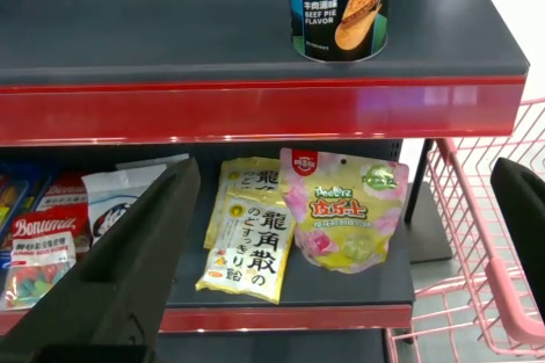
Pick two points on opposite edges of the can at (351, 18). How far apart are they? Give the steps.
Actual span ≈ 6.2 cm
Edges: (291, 18), (386, 18)
Span in pixels = 386 - 291 = 95 px
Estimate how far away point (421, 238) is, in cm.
112.1
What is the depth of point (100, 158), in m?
0.709
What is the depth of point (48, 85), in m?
0.266
